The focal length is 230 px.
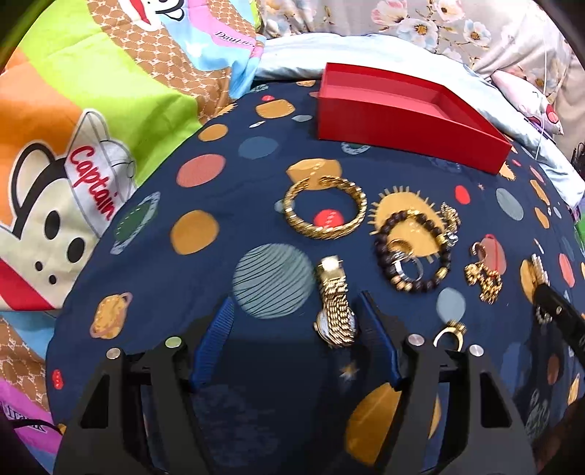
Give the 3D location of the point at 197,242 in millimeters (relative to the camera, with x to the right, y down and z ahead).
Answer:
(-67, 3, 148)

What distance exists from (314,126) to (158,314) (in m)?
0.24

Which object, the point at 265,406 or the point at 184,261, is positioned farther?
the point at 184,261

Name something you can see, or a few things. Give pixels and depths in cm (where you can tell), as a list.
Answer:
- empty red box (406, 121): 18.0 cm
- dark bead bracelet (413, 252)
- gold ring (450, 334)
- colourful monkey-print blanket (73, 146)
- gold chain bracelet (325, 212)
- gold watch (335, 311): 11.0 cm

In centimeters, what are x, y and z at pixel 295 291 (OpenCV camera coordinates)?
(0.2, 3.1, 12.7)

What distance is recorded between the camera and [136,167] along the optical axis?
199 mm

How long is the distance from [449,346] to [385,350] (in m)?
0.07

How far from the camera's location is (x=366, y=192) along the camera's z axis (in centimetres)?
17.4

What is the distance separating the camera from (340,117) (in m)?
0.19

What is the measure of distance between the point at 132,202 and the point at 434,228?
27.0 cm

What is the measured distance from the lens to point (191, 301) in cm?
12.2

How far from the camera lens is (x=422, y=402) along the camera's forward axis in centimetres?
4.2

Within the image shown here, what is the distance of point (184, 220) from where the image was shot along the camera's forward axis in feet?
0.53

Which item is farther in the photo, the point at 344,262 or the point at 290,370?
the point at 344,262

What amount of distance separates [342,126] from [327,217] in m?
0.11

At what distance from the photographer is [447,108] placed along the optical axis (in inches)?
11.47

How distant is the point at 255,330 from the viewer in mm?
114

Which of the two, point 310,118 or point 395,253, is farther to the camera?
point 310,118
